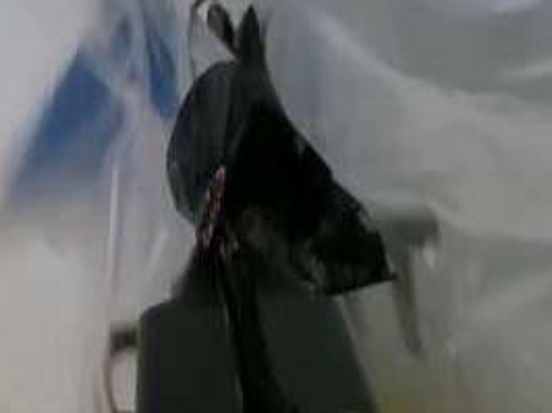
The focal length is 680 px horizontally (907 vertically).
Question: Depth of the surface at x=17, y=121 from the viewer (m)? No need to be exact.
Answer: 0.32 m.

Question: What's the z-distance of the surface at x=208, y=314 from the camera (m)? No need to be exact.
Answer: It's roughly 0.12 m from the lens.

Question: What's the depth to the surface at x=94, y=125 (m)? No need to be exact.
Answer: It's 0.31 m away.

